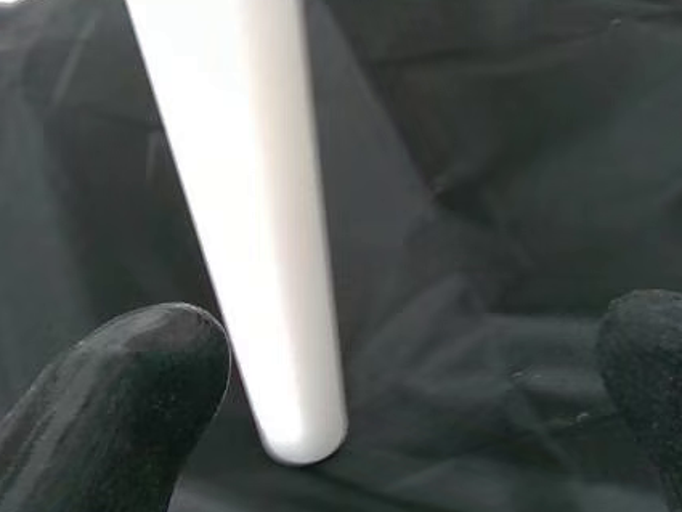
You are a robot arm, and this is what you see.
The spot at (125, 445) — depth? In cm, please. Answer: 6.9 cm
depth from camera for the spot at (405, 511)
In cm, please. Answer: 15.9 cm
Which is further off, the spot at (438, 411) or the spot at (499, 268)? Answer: the spot at (499, 268)
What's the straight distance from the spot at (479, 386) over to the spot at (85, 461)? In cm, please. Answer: 14.0 cm
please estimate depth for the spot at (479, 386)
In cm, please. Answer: 18.7 cm
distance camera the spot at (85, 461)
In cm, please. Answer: 6.3 cm
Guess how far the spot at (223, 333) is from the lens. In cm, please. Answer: 10.2 cm
